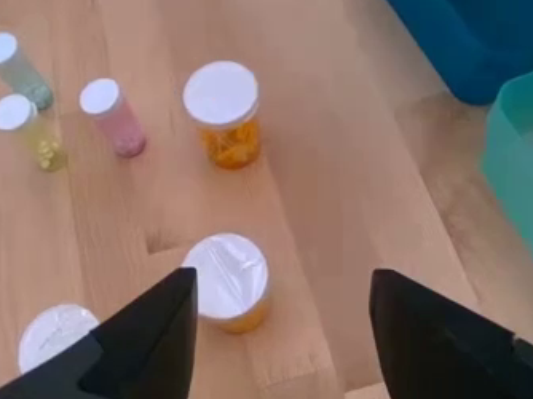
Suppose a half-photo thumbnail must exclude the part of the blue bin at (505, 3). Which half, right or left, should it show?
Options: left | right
left
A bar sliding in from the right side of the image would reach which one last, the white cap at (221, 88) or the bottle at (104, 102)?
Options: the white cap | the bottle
the bottle
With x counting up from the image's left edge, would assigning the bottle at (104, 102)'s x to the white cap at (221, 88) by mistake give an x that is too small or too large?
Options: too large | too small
too small
